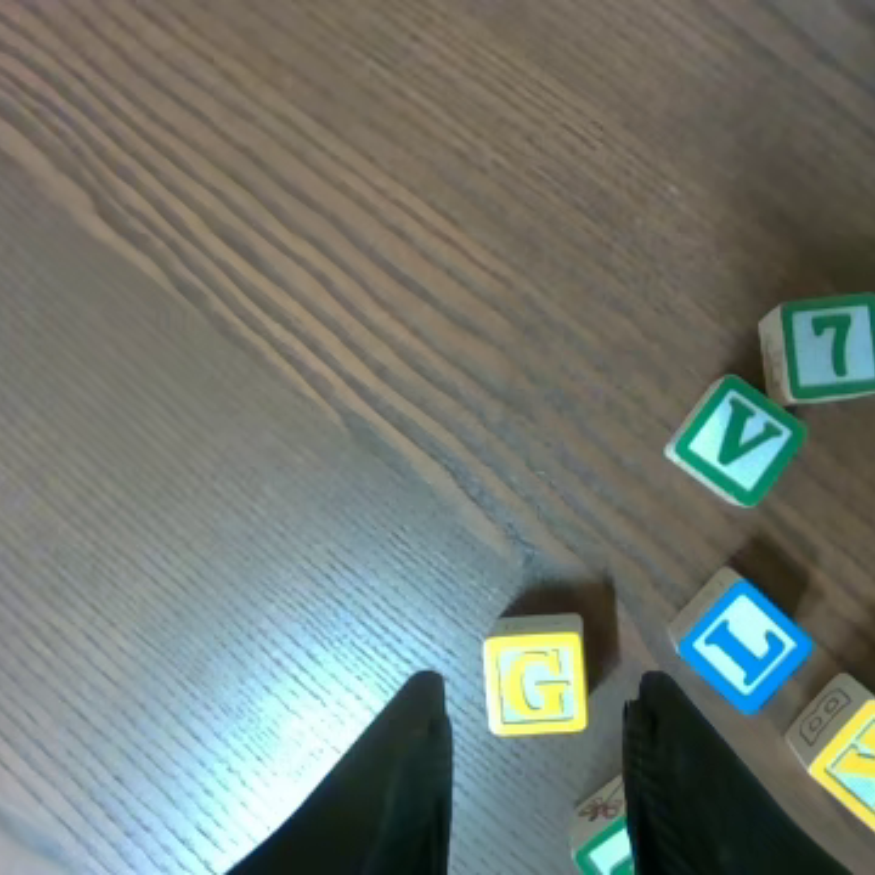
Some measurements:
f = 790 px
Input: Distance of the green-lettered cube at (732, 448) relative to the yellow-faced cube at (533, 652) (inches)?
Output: 3.4 in
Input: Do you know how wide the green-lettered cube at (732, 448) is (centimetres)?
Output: 3.1 cm
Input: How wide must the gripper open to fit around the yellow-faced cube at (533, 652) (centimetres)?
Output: 3.0 cm
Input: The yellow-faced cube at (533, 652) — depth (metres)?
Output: 0.240 m
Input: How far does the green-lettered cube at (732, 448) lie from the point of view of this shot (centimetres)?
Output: 23.8 cm
